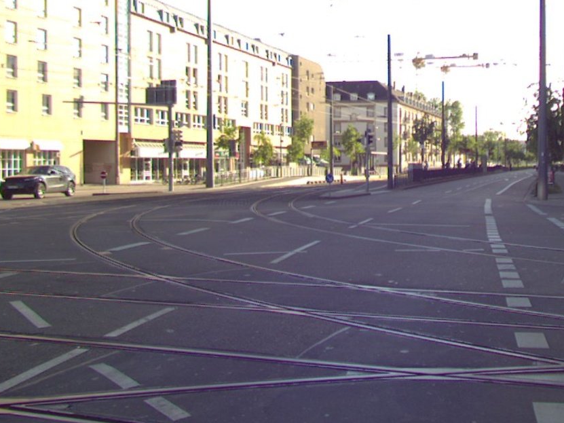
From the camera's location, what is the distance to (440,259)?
10.4 metres

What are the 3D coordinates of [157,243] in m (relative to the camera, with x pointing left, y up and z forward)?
(2.53, -0.62, 14.72)

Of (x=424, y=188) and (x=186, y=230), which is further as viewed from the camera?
(x=424, y=188)

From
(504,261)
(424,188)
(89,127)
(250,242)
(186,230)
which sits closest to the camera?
(504,261)

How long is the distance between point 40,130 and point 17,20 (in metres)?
9.28

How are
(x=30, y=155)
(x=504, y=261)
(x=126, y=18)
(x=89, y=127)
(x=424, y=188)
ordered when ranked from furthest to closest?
(x=126, y=18)
(x=89, y=127)
(x=30, y=155)
(x=424, y=188)
(x=504, y=261)

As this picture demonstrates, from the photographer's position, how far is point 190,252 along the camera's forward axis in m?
12.9

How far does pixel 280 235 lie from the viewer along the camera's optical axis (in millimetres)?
16052

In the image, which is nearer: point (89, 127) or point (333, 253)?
point (333, 253)

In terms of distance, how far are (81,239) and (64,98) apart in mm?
51594

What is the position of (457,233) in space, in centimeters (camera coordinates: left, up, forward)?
(-418, -51, 1578)

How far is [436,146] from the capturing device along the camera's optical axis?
6961 centimetres

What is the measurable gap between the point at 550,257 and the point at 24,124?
56.6 metres

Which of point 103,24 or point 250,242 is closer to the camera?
point 250,242

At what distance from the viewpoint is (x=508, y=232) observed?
15.5 meters

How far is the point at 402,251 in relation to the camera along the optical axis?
1180 centimetres

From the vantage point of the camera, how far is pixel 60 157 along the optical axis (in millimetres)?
64238

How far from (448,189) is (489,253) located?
199ft

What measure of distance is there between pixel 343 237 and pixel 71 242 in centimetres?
595

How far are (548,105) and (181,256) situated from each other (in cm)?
3257

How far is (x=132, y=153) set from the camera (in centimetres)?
7527

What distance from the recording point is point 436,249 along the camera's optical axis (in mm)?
12027

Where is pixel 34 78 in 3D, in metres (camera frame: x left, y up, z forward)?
(21.22, 11.32, 61.42)
